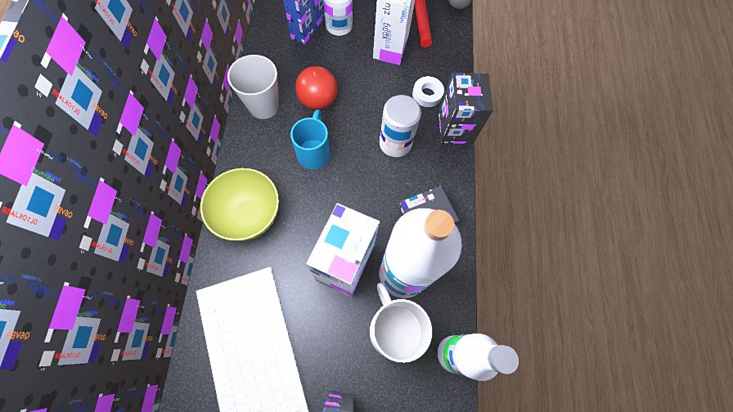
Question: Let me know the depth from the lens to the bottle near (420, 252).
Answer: about 0.44 m

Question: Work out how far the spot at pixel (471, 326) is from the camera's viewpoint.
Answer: about 0.67 m

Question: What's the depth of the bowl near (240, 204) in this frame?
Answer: about 0.73 m

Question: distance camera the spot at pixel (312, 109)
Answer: about 0.79 m

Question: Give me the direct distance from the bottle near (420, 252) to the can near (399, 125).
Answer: about 0.29 m

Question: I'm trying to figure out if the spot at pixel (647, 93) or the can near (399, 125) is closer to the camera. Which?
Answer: the can near (399, 125)

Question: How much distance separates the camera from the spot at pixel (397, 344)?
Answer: about 0.66 m

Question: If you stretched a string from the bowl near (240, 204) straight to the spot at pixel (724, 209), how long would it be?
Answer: about 2.02 m

